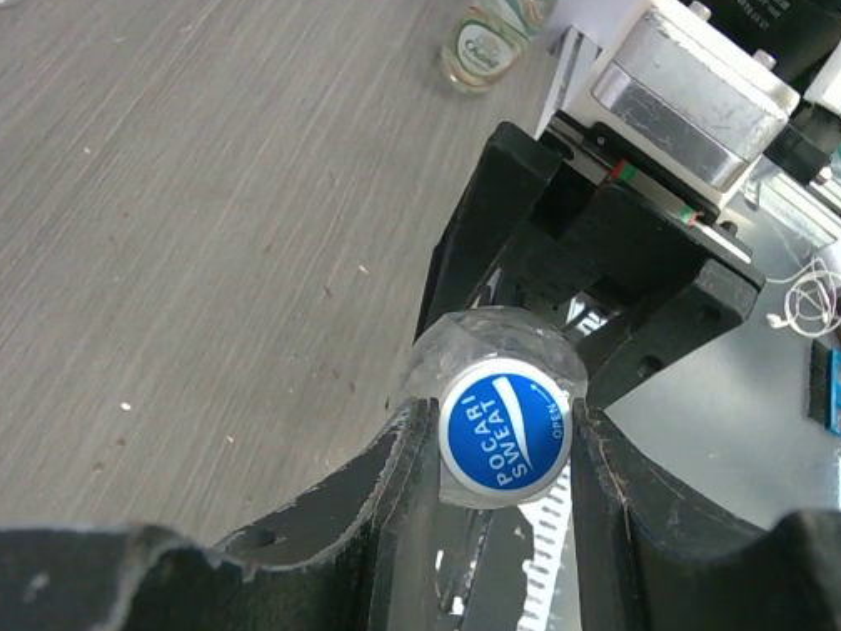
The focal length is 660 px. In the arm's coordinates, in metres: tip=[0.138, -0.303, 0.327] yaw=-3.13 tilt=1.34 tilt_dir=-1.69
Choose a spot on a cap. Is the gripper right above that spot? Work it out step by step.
Cap: at (503, 438)
Going straight down, the gripper lands at: (251, 544)
Offset right in the picture ≈ -0.007 m, after correcting for the viewing angle (in raw pixels, the point is right of the landing spot)
Offset up in the picture ≈ -0.011 m, after correcting for the viewing angle (in raw pixels, the point is above the landing spot)
Picture right, in the arm's axes = (cos(yaw), sin(yaw)) = (cos(-3.13), sin(-3.13)) = (-1.000, -0.012)
Picture up, in the arm's axes = (-sin(yaw), cos(yaw)) = (0.012, -1.000)
Move = offset right * picture right + offset up * picture up = -0.007 * (-1.000, -0.012) + (-0.011) * (0.012, -1.000) = (0.007, 0.011) m
Goal = tip + move = (0.138, -0.303) + (0.007, 0.011) = (0.145, -0.292) m
Distance to move = sqrt(0.007^2 + 0.011^2) = 0.013 m
Lined up (within 0.02 m)? 0.013 < 0.02, so yes
